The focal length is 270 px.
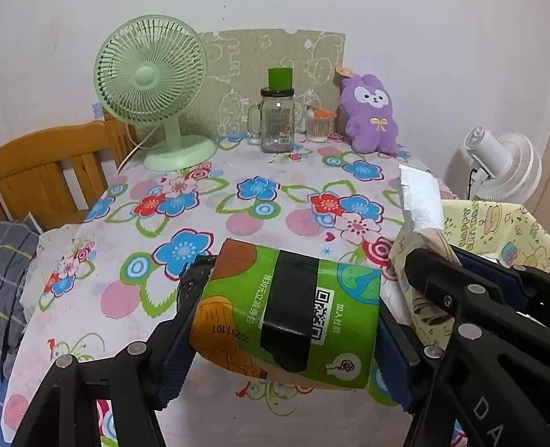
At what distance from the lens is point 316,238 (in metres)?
0.353

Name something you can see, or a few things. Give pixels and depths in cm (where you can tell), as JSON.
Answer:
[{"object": "wooden bed headboard", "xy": [40, 178]}, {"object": "flowered tablecloth", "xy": [263, 200], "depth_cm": 43.0}, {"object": "green lid", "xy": [280, 79], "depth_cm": 49.1}, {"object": "white fan", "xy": [504, 169], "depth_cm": 58.2}, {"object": "mint green desk fan", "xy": [150, 82], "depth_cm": 37.6}]

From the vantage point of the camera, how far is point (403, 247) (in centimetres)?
26.8

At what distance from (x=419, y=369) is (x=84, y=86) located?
836mm

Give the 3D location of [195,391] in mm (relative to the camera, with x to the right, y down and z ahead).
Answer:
(-71, 146, 195)

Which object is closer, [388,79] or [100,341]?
[100,341]

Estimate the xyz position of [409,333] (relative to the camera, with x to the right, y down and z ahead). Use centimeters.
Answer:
(4.7, 3.9, 8.0)

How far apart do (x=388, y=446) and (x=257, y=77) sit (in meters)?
0.720

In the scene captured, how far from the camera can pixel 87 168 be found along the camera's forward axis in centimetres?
63.9

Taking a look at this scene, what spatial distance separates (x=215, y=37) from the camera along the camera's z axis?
0.524 meters

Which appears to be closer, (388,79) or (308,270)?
(308,270)

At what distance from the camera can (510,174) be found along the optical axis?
22.08 inches

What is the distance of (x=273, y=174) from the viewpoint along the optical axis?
50.1 cm

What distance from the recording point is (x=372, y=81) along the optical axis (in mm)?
586

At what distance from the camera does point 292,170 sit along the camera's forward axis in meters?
0.515

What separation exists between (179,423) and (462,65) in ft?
3.349

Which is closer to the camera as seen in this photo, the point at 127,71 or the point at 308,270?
the point at 308,270

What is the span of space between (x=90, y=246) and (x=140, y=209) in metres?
0.109
